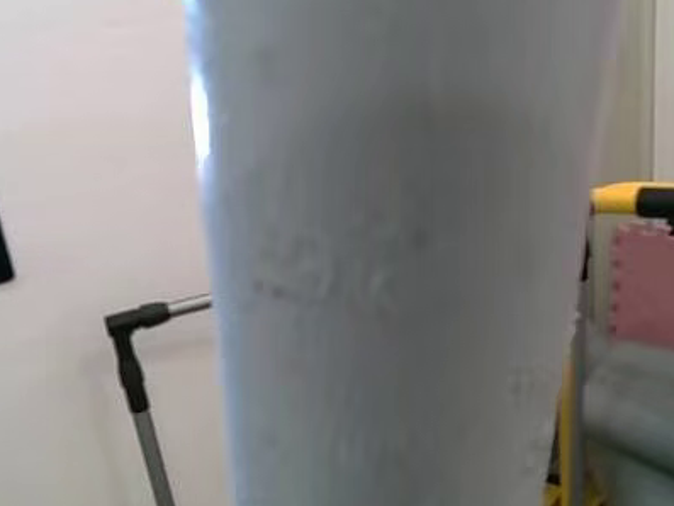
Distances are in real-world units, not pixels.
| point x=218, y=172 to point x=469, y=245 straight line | 3 cm. |
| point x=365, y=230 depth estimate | 7 cm. |
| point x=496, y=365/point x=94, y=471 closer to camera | Point x=496, y=365. |
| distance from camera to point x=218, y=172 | 7 cm. |
